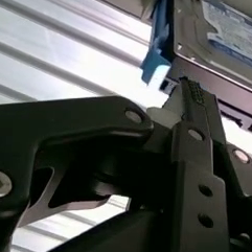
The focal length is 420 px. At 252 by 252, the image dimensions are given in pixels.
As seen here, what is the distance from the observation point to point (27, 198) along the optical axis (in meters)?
0.077

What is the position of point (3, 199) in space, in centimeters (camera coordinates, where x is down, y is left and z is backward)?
(1.3, 2.1, -7.3)

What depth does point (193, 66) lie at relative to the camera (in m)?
0.195

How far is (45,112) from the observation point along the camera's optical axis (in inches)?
3.96

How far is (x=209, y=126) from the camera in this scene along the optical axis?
134 mm

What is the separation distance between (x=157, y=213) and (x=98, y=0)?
27.8 cm

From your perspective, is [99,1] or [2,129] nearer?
[2,129]

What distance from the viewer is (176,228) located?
0.256ft

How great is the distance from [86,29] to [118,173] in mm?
261

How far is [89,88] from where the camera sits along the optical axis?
1.249 feet

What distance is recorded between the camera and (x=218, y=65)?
20.2 cm

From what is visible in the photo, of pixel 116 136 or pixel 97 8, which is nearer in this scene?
pixel 116 136

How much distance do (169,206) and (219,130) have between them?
52 mm

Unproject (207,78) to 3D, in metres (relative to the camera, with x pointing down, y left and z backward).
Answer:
(-0.023, -0.040, -0.198)

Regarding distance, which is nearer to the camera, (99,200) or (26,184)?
(26,184)

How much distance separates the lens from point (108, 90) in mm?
380

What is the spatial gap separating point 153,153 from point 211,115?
0.039 m

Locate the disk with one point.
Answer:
[247, 42]
